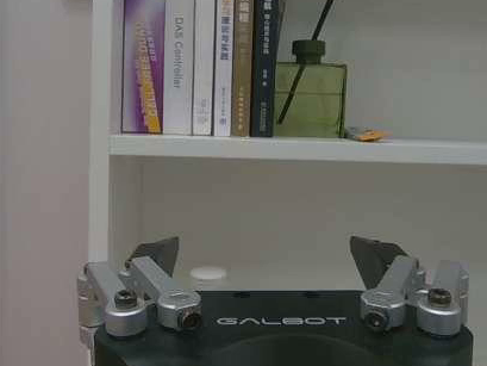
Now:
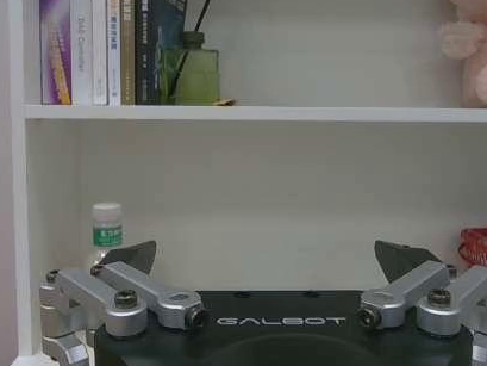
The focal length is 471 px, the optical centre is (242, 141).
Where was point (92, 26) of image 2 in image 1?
[194, 29]
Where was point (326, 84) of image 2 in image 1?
[449, 109]
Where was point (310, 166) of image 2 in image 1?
[425, 210]
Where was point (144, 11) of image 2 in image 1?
[267, 10]
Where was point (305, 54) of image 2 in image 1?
[425, 72]
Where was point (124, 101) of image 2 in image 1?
[235, 132]
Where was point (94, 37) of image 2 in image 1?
[198, 43]
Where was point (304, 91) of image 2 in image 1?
[422, 118]
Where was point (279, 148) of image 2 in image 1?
[389, 187]
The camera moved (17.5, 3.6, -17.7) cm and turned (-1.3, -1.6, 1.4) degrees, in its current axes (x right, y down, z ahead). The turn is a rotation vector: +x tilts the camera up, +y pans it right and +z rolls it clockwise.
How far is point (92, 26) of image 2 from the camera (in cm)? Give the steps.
In image 1: (194, 29)
Lens distortion: small
With the camera's turn undone = (194, 29) rotated by (1.3, 1.6, -1.4) degrees = (204, 19)
Parallax in x = 204 − 92 = 112 px
Pixels from centre = 204 − 242 = -38 px
Depth = (focal length × move right − pixels from centre × move ahead) / parallax = (471 × 17.5 − (-38) × (-17.7)) / 112 = (8242.5 − 672.6) / 112 = 7569.9 / 112 = 67.6 cm
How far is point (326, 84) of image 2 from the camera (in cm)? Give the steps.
In image 1: (449, 109)
Lens distortion: small
With the camera's turn undone = (449, 109) rotated by (1.3, 1.6, -1.4) degrees = (464, 92)
Parallax in x = 464 − 326 = 138 px
Pixels from centre = 464 − 242 = 222 px
Depth = (focal length × move right − pixels from centre × move ahead) / parallax = (471 × 17.5 − 222 × (-17.7)) / 138 = (8242.5 − (-3929.4)) / 138 = 12171.9 / 138 = 88.2 cm
